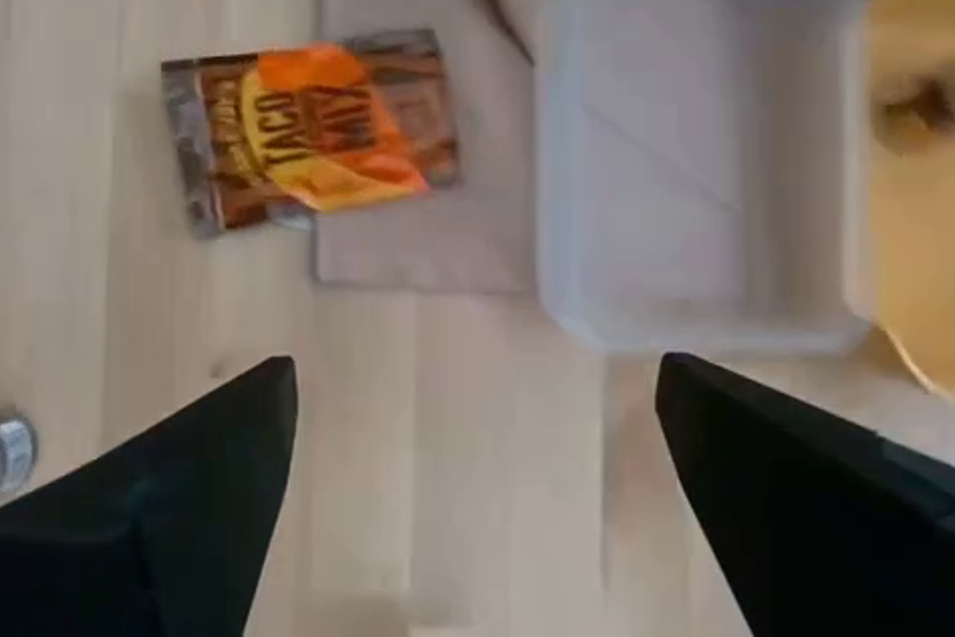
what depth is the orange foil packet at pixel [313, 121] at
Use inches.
11.5
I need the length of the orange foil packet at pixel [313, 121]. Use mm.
127
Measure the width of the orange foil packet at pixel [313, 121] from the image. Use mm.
74
